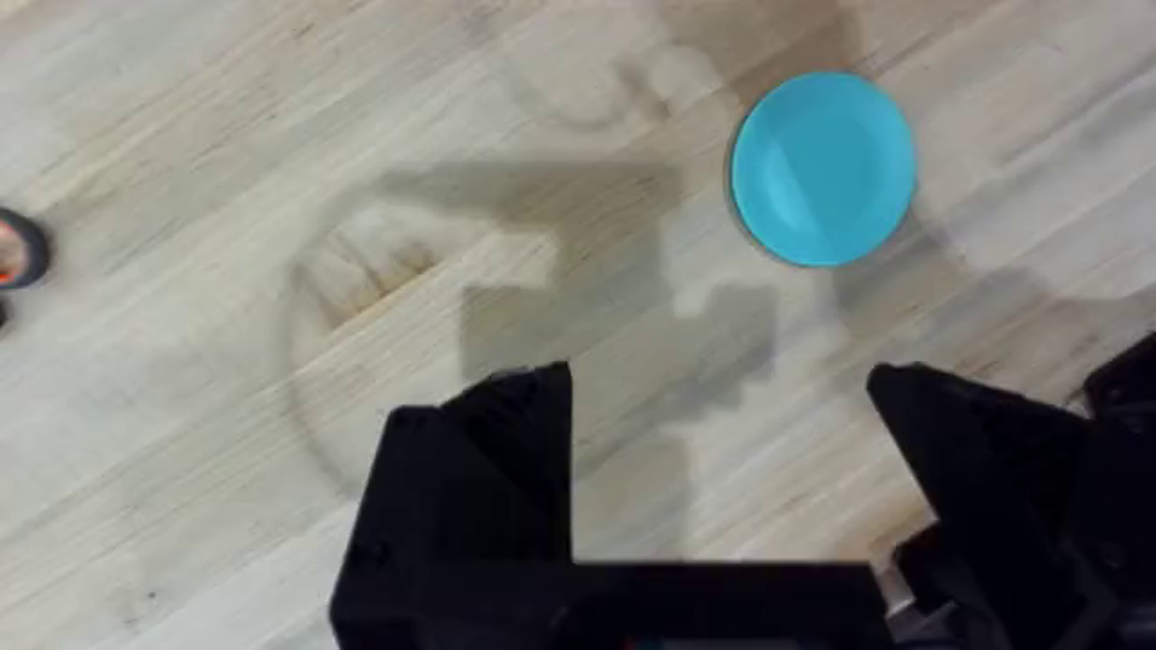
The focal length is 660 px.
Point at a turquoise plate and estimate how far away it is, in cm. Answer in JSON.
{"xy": [826, 167], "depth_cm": 39.8}
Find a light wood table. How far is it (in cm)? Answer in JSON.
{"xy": [219, 165], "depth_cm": 36.7}
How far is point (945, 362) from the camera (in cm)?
42.6
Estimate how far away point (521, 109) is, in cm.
38.1
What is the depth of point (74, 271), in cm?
36.6
